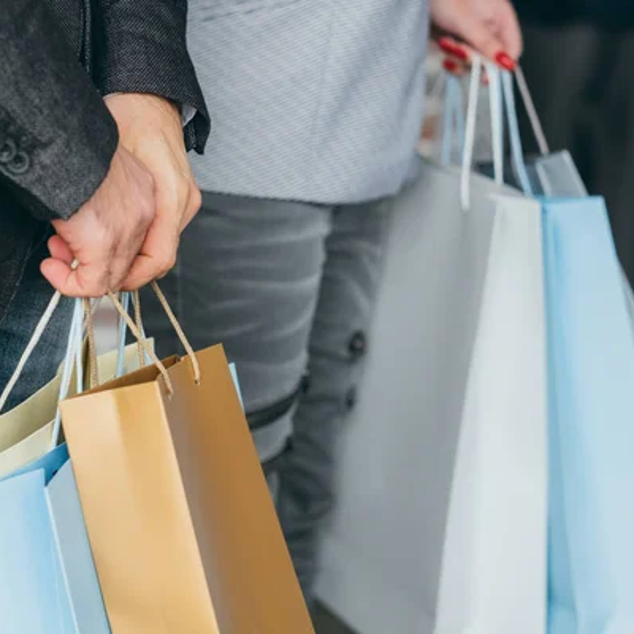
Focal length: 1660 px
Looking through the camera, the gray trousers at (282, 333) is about 4.3 feet away.
